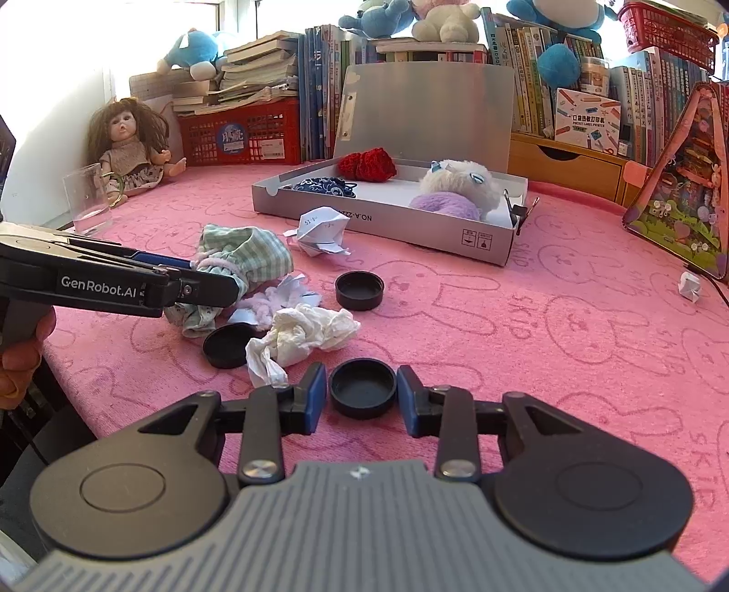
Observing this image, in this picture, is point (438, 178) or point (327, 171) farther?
point (327, 171)

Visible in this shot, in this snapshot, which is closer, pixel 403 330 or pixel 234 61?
pixel 403 330

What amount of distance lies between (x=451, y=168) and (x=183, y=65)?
28.38 inches

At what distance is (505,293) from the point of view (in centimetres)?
24.2

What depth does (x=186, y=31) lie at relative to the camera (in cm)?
54.7

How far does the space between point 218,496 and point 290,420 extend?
46 mm

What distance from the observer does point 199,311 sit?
7.25 inches

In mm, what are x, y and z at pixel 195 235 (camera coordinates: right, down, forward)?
(-188, -62, 352)

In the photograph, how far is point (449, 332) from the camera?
20.7 cm

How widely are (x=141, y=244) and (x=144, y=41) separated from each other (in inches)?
27.31

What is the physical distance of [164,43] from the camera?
2.013 feet

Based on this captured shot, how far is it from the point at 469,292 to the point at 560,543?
0.220 meters

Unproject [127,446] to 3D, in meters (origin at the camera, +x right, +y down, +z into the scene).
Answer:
(-0.050, 0.034, 0.054)

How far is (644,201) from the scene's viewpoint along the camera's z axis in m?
0.329

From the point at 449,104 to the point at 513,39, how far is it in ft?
0.649

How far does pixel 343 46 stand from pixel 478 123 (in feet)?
1.006

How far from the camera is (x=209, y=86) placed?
24.62 inches

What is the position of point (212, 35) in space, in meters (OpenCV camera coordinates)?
(-0.362, -0.620, 0.595)

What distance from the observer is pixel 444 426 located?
74 mm

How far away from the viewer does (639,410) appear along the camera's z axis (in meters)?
0.136

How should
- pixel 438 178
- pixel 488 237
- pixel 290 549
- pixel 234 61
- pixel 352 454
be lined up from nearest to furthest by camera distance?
1. pixel 290 549
2. pixel 352 454
3. pixel 488 237
4. pixel 438 178
5. pixel 234 61

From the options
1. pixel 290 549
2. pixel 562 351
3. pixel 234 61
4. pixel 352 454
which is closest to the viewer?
pixel 290 549

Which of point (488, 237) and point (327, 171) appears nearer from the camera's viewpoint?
point (488, 237)
